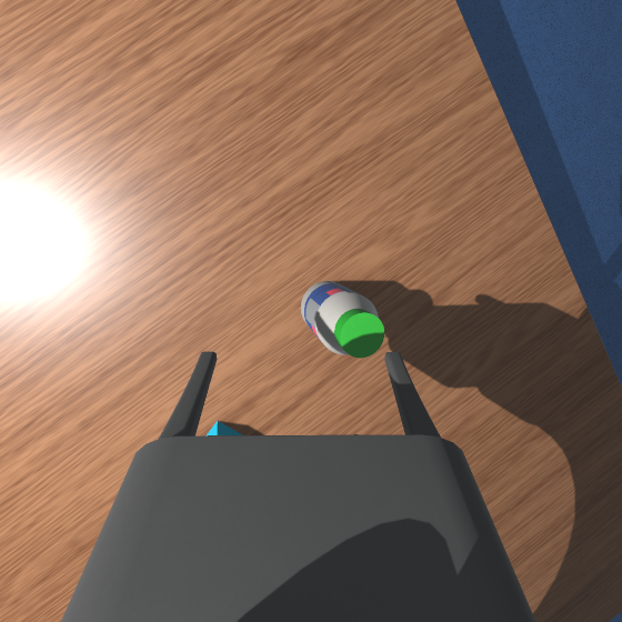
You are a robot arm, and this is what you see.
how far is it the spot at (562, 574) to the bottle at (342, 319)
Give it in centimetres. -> 49.1 centimetres
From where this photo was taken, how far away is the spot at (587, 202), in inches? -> 49.5 inches
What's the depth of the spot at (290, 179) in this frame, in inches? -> 11.8 inches
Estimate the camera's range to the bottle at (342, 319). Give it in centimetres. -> 24.3 centimetres
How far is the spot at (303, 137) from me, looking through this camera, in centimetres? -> 29.5 centimetres
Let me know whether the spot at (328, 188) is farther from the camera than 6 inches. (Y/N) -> Y
